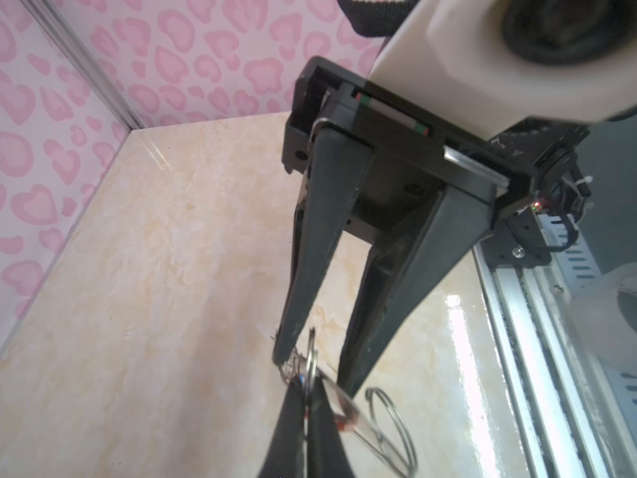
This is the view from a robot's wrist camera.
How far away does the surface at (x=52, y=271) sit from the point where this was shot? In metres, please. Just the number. 0.458
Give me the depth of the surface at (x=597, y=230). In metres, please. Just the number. 0.370
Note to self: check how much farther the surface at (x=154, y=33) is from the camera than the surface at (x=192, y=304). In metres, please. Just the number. 0.134
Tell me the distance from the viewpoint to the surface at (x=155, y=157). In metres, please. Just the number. 0.577
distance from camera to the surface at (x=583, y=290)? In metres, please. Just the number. 0.323
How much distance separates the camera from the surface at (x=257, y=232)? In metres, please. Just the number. 0.441
